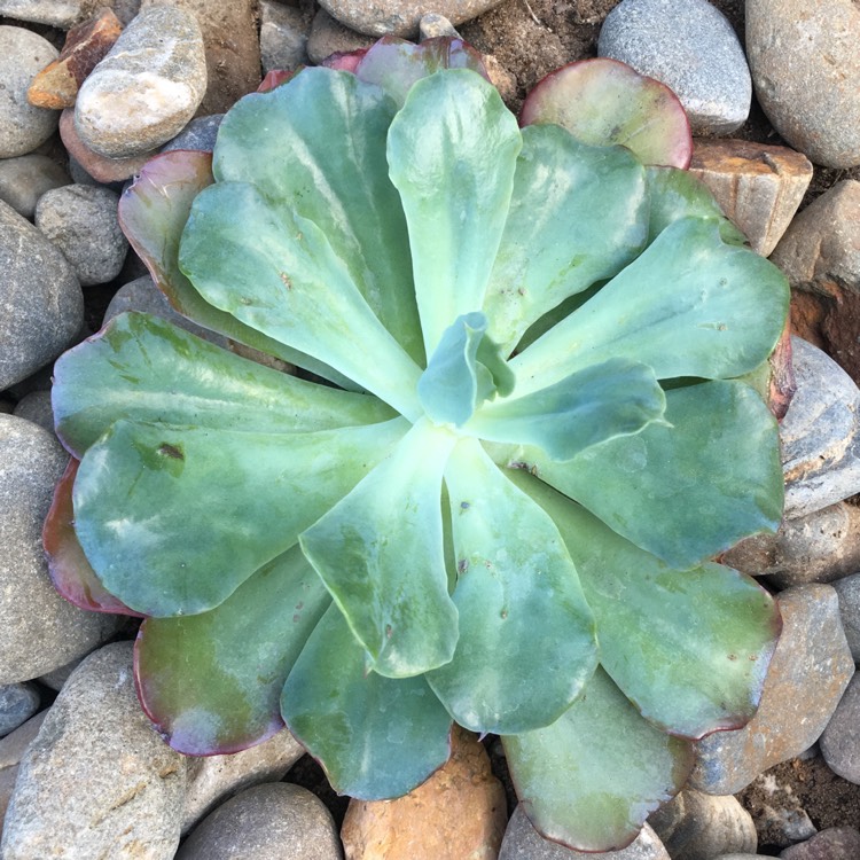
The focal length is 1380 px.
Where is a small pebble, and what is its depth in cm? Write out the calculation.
Position in the image: (143, 85)
Edges: (96, 153), (192, 15)
Size in the image = sqrt((192 - 96)**2 + (153 - 15)**2) = 168 px
Physical size ~ 6.3 cm
Depth = focal length * physical size / size in the image = 1380 * 6.3 / 168 = 51.8 cm
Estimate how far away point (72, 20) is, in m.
0.571
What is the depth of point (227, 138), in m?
0.473
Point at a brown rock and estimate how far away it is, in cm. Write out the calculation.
Position in the image: (753, 185)
Edges: (700, 138), (791, 218)
Size in the image = sqrt((791 - 700)**2 + (218 - 138)**2) = 121 px
Physical size ~ 4.8 cm
Depth = focal length * physical size / size in the image = 1380 * 4.8 / 121 = 54.7 cm
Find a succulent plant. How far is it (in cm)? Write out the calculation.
Position in the image: (430, 446)
Edges: (218, 137), (671, 790)
Size in the image = sqrt((671 - 218)**2 + (790 - 137)**2) = 795 px
Physical size ~ 27.1 cm
Depth = focal length * physical size / size in the image = 1380 * 27.1 / 795 = 47.0 cm
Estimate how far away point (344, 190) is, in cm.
49.0
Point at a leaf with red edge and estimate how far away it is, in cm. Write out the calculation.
Position in the image: (161, 248)
Edges: (140, 172), (351, 388)
Size in the image = sqrt((351 - 140)**2 + (388 - 172)**2) = 302 px
Physical size ~ 10.4 cm
Depth = focal length * physical size / size in the image = 1380 * 10.4 / 302 = 47.5 cm
